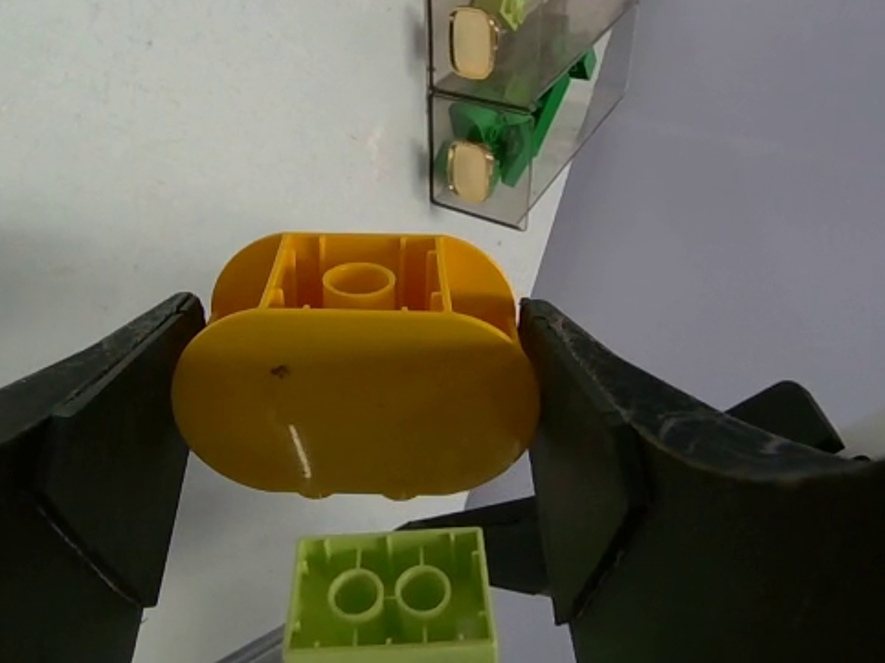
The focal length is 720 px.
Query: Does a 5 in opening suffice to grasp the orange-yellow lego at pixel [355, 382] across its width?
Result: Yes
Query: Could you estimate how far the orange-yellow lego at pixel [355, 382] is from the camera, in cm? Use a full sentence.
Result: The orange-yellow lego at pixel [355, 382] lies at roughly 11.5 cm from the camera.
